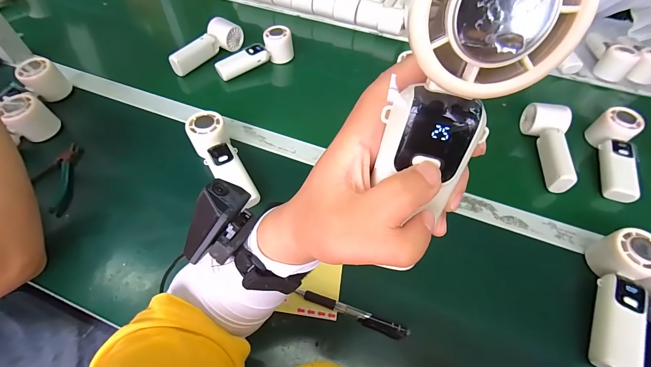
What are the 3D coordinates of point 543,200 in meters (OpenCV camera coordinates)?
(0.349, 0.028, 0.483)

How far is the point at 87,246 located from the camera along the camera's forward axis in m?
0.400

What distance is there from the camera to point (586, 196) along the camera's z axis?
48.0cm

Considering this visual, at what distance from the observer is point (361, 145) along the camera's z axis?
150 mm

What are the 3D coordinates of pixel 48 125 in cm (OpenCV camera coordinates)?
(-44.6, -9.3, 48.4)

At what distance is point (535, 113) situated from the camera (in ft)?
1.665

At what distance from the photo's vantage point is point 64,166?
0.452 metres

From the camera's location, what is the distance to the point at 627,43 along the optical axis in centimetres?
67.7

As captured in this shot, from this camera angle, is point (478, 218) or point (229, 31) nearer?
point (478, 218)

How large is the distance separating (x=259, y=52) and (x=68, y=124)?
0.379m

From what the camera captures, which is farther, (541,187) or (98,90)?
(98,90)

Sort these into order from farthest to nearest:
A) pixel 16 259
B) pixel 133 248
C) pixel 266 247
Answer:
pixel 133 248 → pixel 16 259 → pixel 266 247

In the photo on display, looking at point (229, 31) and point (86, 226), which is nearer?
point (86, 226)

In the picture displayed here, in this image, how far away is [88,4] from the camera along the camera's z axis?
124.7cm

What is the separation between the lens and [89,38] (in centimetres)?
162.2

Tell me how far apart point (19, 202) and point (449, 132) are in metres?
0.452

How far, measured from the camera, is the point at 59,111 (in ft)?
1.829

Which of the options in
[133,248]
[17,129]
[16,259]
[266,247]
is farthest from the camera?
[17,129]

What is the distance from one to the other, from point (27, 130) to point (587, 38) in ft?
3.684

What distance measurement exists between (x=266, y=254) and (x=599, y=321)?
1.263 ft

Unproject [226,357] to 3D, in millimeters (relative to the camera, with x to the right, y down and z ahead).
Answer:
(-79, 140, 242)

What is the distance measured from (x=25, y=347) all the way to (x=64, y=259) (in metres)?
0.249

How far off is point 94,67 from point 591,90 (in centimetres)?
213.7
